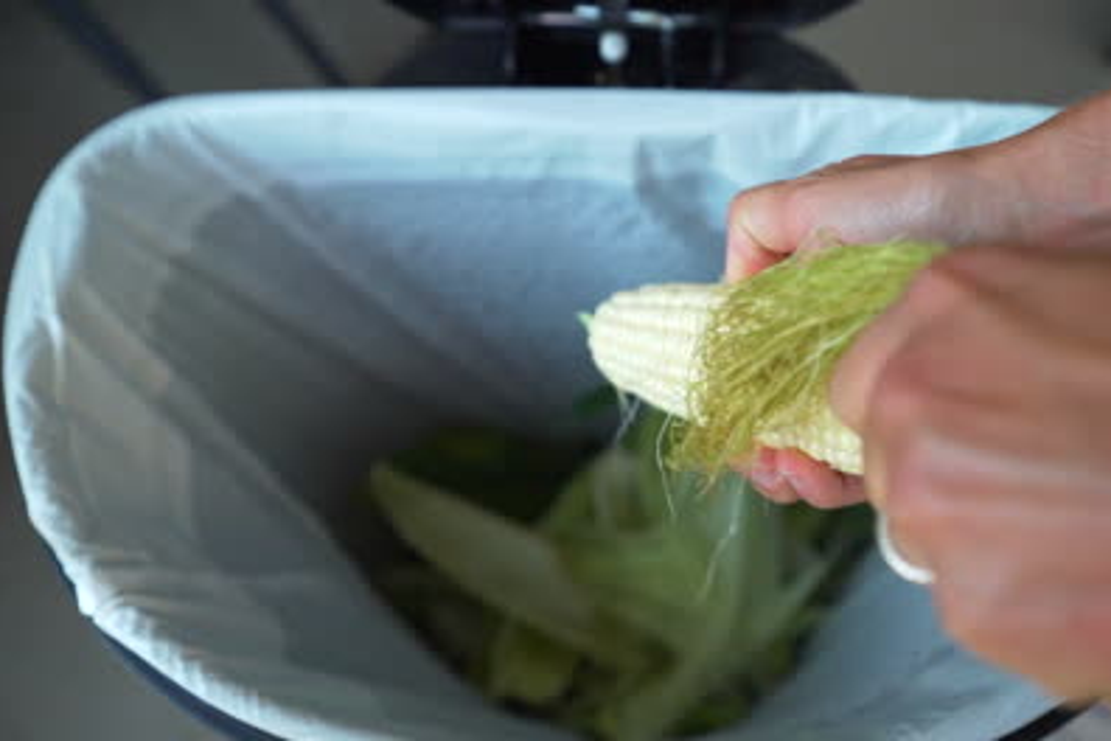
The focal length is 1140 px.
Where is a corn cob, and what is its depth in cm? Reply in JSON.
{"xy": [671, 366], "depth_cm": 38.8}
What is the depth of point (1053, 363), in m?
0.21
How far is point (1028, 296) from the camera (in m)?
0.22
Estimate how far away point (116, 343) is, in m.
0.49
